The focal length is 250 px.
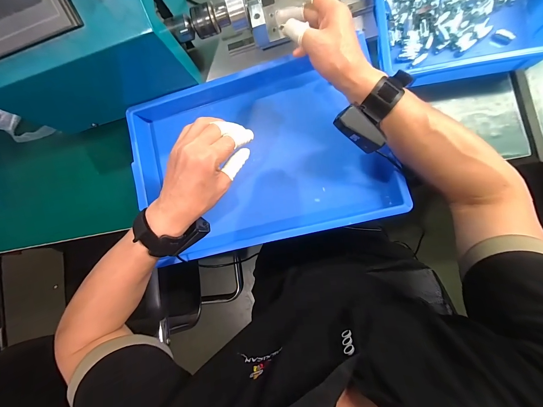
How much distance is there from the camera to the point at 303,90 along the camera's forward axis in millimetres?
439

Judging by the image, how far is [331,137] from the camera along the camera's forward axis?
0.409m

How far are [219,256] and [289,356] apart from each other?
37.57 inches

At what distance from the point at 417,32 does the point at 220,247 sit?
477 mm

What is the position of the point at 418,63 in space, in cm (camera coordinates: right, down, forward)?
(23.6, -22.6, 39.6)

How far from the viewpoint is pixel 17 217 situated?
1.866ft

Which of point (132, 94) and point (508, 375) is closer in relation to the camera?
point (508, 375)

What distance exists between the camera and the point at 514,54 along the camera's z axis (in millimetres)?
338

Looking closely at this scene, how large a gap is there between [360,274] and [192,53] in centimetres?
50.1

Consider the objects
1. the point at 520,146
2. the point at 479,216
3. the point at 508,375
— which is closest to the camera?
the point at 508,375

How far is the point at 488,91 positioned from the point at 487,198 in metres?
0.248

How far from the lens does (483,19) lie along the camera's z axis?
0.374 m

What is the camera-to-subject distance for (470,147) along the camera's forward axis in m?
0.297

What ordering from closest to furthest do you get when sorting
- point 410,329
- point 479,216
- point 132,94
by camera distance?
point 410,329, point 479,216, point 132,94

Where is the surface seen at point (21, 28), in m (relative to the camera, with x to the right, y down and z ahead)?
(-0.306, -0.214, 0.302)

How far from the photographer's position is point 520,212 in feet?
0.928

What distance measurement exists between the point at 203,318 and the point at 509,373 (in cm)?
129.2

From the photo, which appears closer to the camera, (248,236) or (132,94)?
(248,236)

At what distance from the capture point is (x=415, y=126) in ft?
1.014

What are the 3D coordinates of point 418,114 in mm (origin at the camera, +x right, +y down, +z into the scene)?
(182, -111, 306)

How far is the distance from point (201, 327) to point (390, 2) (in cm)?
139.4

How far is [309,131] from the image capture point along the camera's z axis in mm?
423

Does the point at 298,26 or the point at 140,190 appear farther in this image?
the point at 140,190
